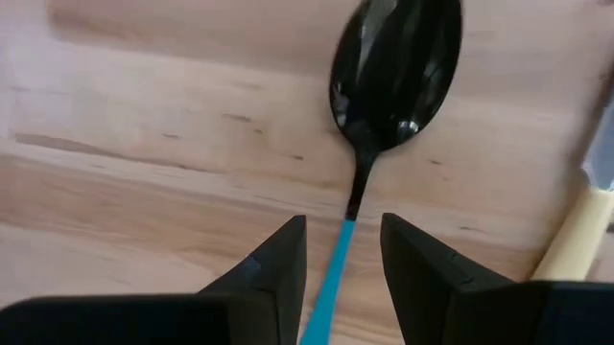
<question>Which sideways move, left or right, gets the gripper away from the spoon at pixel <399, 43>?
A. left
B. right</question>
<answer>A.</answer>
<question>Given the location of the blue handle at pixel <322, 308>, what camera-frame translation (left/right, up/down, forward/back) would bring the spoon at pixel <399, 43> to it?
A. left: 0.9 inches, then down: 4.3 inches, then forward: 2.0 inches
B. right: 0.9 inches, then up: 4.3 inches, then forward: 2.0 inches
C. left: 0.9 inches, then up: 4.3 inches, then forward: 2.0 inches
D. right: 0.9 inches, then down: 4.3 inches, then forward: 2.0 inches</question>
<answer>A.</answer>
